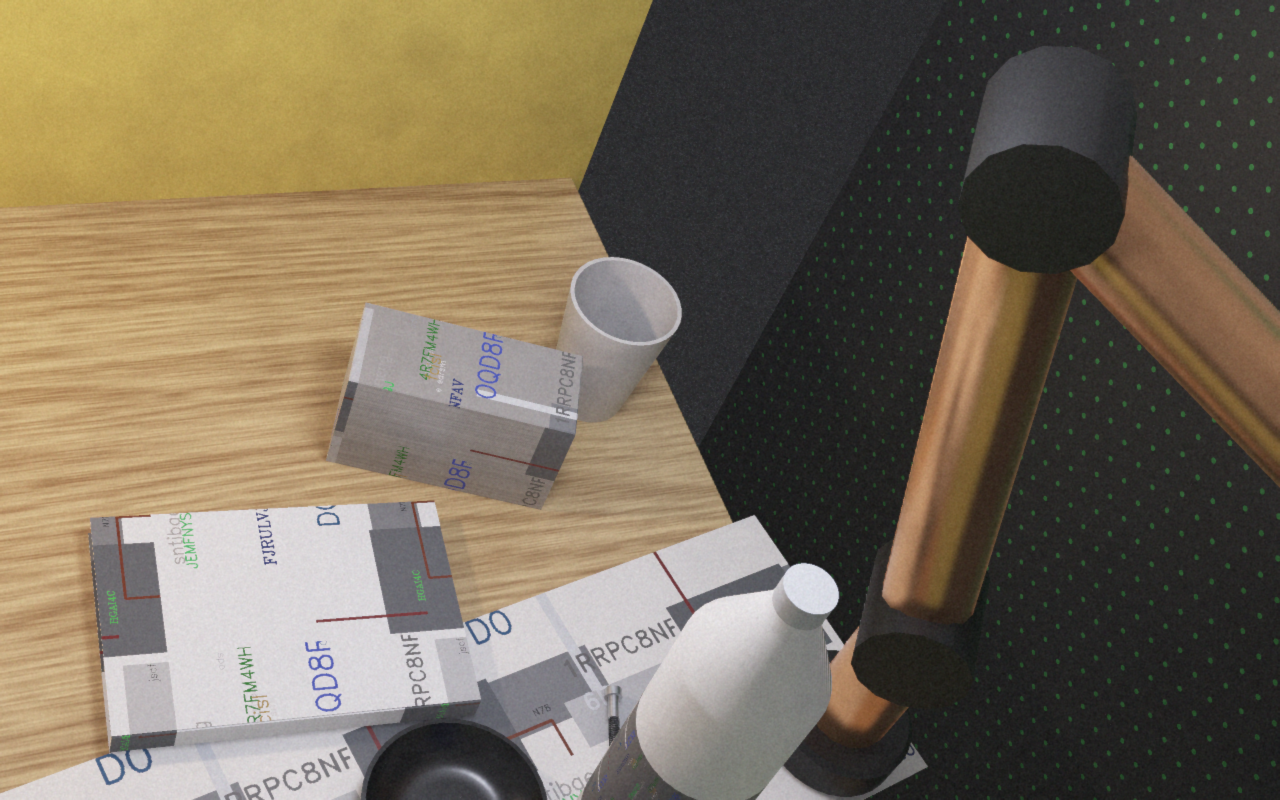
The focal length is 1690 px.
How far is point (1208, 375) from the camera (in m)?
0.807
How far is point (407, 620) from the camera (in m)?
1.115
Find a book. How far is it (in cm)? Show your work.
Pixel: (276, 622)
Opposite edges: (98, 635), (457, 599)
Span in pixels = √((457 − 98)² + (635 − 599)²) = 361 px
Actual span ≈ 23.1 cm
Depth = focal length × actual span / span in pixels = 1690 × 23.1 / 361 = 108.1 cm
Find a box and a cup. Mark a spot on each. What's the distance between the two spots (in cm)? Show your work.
Box: pixel (456, 407), depth ≈ 114.6 cm
Cup: pixel (623, 315), depth ≈ 129.3 cm
Difference across the image ≈ 13.2 cm
Depth difference = 129.3 − 114.6 = 14.7 cm
Total distance = √(difference across the image² + depth difference²) = √(13.2² + 14.7²) = 19.8 cm
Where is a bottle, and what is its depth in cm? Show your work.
Pixel: (727, 698)
Opposite edges: (663, 661), (797, 745)
Span in pixels = √((797 − 663)² + (745 − 661)²) = 158 px
Actual span ≈ 8.4 cm
Depth = focal length × actual span / span in pixels = 1690 × 8.4 / 158 = 89.8 cm
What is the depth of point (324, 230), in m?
1.336
